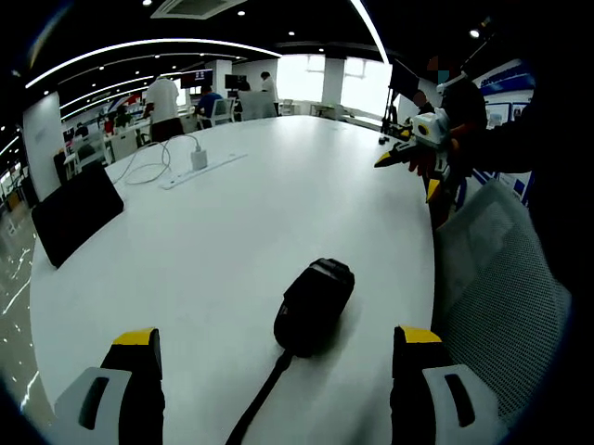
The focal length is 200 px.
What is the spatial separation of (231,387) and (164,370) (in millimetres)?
73

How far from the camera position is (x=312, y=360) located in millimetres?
170

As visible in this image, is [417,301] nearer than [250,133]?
Yes

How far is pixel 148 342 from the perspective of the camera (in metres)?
0.07

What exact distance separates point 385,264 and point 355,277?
63mm

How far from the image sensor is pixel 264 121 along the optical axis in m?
1.22

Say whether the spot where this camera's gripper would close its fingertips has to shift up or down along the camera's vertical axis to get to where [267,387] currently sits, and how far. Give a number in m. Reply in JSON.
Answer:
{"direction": "down", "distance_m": 0.083}

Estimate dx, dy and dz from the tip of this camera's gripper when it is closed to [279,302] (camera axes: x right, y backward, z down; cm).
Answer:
(-1.0, -10.5, 2.0)

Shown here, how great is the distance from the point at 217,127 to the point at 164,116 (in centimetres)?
193.5

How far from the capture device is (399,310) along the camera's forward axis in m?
0.21

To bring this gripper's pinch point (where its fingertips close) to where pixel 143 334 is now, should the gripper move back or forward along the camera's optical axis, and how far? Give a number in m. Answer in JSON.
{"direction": "back", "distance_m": 0.037}

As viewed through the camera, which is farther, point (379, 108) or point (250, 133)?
point (379, 108)

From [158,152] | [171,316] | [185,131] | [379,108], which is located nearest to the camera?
[171,316]

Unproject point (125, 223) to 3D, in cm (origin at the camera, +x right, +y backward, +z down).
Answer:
(-32.5, -30.6, -2.3)

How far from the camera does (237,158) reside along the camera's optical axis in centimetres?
57.5

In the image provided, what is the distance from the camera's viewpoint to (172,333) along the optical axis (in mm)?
174

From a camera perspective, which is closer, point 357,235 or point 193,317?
point 193,317

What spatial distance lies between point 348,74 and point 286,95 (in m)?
2.10

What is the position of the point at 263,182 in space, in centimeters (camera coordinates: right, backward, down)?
(-5.2, -45.1, -12.5)

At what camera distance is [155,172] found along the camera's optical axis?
494 mm

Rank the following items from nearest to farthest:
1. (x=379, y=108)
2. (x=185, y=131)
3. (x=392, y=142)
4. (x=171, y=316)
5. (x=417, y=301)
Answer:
(x=171, y=316), (x=417, y=301), (x=392, y=142), (x=185, y=131), (x=379, y=108)

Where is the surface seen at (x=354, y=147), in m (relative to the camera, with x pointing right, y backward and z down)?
(0.321, -0.820, -0.409)

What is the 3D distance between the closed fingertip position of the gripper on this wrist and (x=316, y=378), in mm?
95

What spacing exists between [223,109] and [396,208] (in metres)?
3.06

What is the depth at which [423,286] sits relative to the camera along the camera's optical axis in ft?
0.80

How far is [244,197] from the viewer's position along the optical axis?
1.279ft

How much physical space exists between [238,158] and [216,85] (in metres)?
6.02
